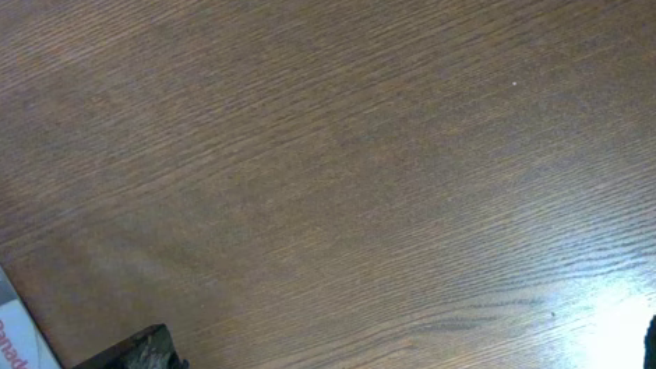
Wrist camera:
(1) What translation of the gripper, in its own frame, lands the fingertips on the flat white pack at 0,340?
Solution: left: 26.0 centimetres, down: 14.6 centimetres and forward: 15.4 centimetres
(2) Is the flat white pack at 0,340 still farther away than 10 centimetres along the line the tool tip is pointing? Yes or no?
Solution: yes
